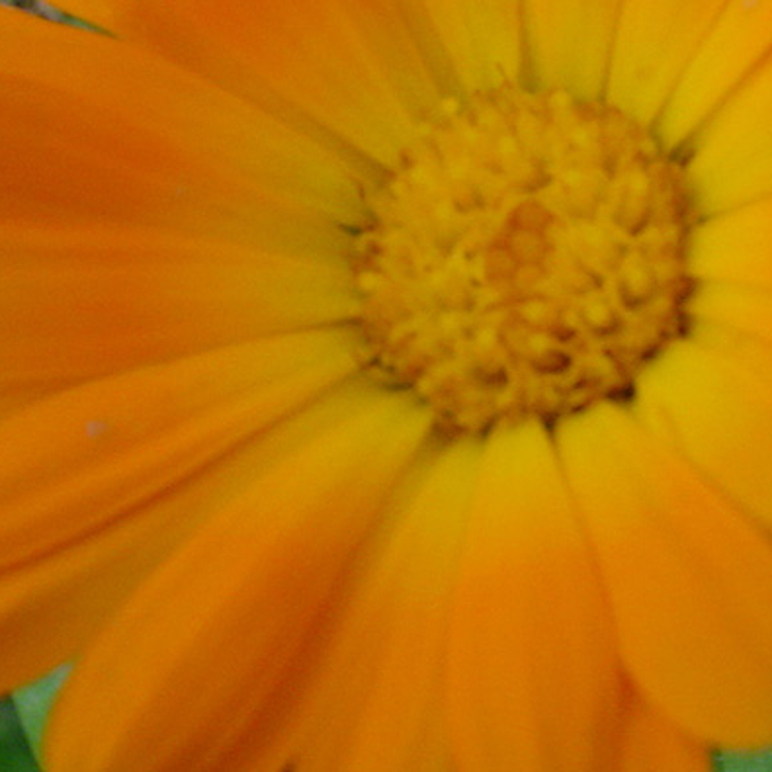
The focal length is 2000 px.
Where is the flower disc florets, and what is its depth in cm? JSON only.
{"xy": [520, 260], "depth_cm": 10.6}
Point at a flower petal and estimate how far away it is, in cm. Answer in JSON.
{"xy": [79, 300], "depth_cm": 9.2}
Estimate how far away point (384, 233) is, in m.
0.110
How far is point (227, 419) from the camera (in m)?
0.097
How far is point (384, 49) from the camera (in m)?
0.109
